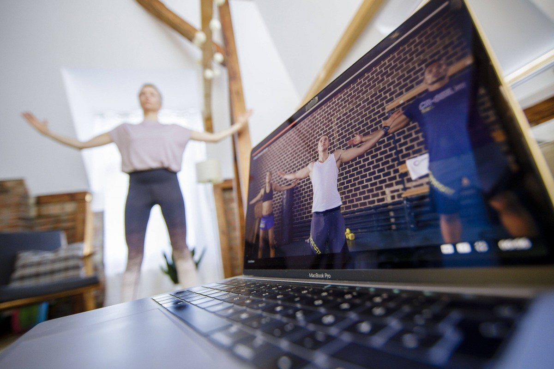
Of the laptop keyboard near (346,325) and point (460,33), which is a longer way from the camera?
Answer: point (460,33)
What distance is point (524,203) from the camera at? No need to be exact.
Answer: 20 cm
